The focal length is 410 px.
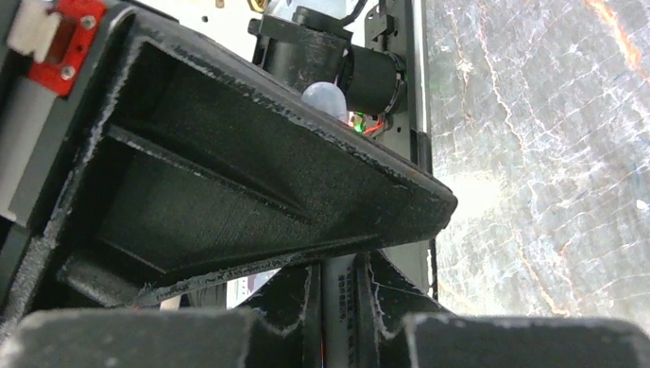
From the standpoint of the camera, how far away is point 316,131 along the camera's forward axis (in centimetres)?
9.4

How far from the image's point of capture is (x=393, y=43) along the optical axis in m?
0.411

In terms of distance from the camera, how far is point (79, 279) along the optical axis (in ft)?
0.331

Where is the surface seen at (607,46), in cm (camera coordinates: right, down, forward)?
(17.1, -8.3, 23.7)

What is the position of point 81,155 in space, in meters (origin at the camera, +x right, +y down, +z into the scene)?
(-0.049, -0.006, 0.085)

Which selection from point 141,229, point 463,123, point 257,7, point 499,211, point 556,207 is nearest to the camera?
point 141,229

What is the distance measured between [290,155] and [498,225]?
0.242 meters

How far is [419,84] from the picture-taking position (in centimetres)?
38.2

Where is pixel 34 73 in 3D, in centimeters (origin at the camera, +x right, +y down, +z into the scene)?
(-5.4, -2.1, 7.9)

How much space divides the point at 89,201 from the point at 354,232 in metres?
0.062

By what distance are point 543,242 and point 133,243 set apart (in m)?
0.249

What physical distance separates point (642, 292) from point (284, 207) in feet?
0.715

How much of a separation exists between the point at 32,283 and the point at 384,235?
8.2 cm

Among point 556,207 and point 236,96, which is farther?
point 556,207

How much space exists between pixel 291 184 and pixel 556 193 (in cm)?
22.3

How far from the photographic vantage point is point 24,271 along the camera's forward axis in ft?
0.306

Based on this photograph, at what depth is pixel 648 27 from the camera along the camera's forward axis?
0.219 m

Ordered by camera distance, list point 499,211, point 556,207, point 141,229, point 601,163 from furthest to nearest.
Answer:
point 499,211 → point 556,207 → point 601,163 → point 141,229

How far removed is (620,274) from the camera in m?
0.220

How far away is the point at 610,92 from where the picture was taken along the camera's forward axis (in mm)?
233

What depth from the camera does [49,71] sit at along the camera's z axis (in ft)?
0.258

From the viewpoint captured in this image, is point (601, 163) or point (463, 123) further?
point (463, 123)
